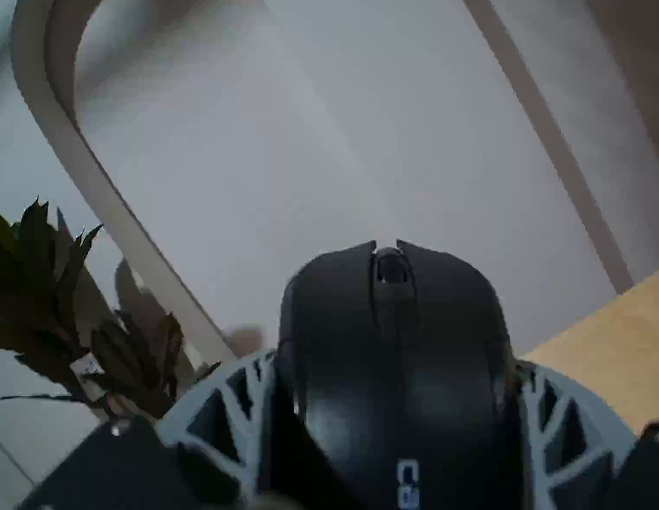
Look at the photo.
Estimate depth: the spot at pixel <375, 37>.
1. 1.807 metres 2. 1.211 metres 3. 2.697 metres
2. 1.211 metres
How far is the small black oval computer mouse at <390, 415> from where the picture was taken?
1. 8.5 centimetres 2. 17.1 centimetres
1. 8.5 centimetres
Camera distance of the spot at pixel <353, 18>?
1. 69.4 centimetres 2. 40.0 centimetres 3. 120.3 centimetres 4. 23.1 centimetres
3. 120.3 centimetres
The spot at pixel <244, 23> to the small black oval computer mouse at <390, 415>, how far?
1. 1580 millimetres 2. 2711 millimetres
1. 1580 millimetres
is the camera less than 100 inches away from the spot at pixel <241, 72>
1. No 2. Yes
2. Yes
